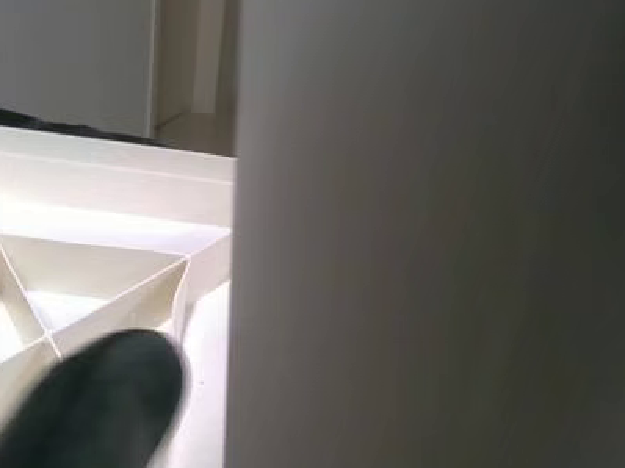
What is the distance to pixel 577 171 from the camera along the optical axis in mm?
50

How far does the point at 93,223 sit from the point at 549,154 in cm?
30.6

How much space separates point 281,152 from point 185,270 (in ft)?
0.80

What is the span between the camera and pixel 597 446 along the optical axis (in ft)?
0.19

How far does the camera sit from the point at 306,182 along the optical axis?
51mm

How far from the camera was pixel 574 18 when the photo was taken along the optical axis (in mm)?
46

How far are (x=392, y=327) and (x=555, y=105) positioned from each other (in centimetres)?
2.2

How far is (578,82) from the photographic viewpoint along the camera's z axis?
4.8cm

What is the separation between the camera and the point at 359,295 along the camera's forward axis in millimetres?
54

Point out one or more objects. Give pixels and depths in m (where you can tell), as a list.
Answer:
- ribs (27, 306)
- leg (495, 290): 0.053 m

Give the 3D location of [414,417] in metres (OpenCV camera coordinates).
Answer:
(0.009, 0.017, 0.058)

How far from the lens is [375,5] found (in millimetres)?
43

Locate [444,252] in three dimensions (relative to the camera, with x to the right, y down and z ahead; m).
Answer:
(0.011, 0.002, 0.052)

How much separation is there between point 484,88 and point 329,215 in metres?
0.01

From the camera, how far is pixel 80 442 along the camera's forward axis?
0.218 ft
